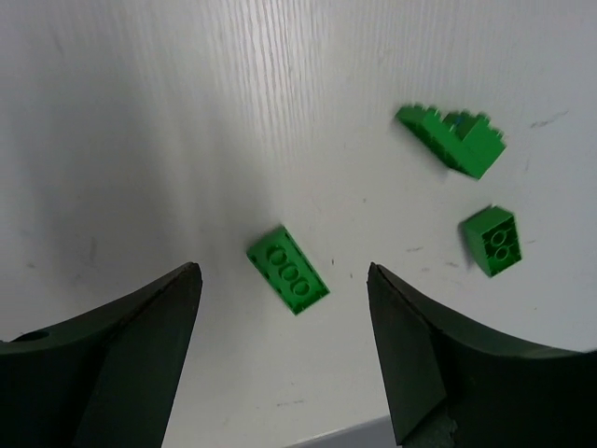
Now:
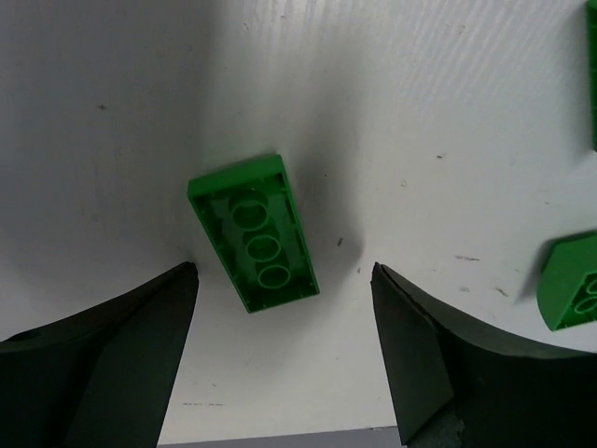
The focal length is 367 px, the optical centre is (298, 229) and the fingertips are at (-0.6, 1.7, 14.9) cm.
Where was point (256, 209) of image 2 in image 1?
[281, 255]
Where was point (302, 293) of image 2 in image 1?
[321, 294]
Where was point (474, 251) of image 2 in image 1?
[417, 243]
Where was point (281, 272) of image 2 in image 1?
[304, 285]
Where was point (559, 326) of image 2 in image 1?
[492, 272]
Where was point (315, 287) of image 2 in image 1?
[326, 289]
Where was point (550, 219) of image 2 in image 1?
[451, 211]
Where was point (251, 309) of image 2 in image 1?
[296, 312]
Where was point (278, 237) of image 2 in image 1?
[296, 266]
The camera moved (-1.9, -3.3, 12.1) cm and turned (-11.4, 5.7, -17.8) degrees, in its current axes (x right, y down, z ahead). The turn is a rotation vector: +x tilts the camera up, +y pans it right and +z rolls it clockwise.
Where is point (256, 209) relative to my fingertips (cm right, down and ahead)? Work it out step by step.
In image 1: (281, 255)
Lens distortion: small
Corrected for the turn = (281, 255) rotated by (11.4, -5.7, 17.8) degrees = (248, 170)
Parallax in y = 170 − 209 = -39 px
Pixels from centre = 170 − 229 = -59 px
Depth = (focal length × move down − pixels from centre × move ahead) / parallax = (367 × (-3.3) − (-59) × 12.1) / (-39) = (-1211.1 − (-713.9)) / (-39) = -497.2 / (-39) = 12.7 cm
Right of the camera = (x − centre x) × depth / focal length = (256 − 298) × 12.7 / 367 = -1.5 cm
Down from the camera = (y − centre y) × depth / focal length = (209 − 229) × 12.7 / 367 = -0.7 cm
Offset = (right, down, depth) − fingertips = (-1.5, -0.7, 12.7) − (-0.6, 1.7, 14.9) = (-0.9, -2.4, -2.2) cm
Is that point where the fingertips would close? no
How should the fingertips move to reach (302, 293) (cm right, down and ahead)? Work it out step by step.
In image 1: (321, 294)
Lens distortion: small
Corrected for the turn = (321, 294) rotated by (11.4, -5.7, 17.8) degrees = (275, 220)
Parallax in y = 220 − 293 = -73 px
Pixels from centre = 220 − 229 = -9 px
Depth = (focal length × move down − pixels from centre × move ahead) / parallax = (367 × (-3.3) − (-9) × 12.1) / (-73) = (-1211.1 − (-108.9)) / (-73) = -1102.2 / (-73) = 15.1 cm
Right of the camera = (x − centre x) × depth / focal length = (302 − 298) × 15.1 / 367 = 0.2 cm
Down from the camera = (y − centre y) × depth / focal length = (293 − 229) × 15.1 / 367 = 2.6 cm
Offset = (right, down, depth) − fingertips = (0.2, 2.6, 15.1) − (-0.6, 1.7, 14.9) = (0.8, 0.9, 0.2) cm
Is that point where the fingertips would close? yes
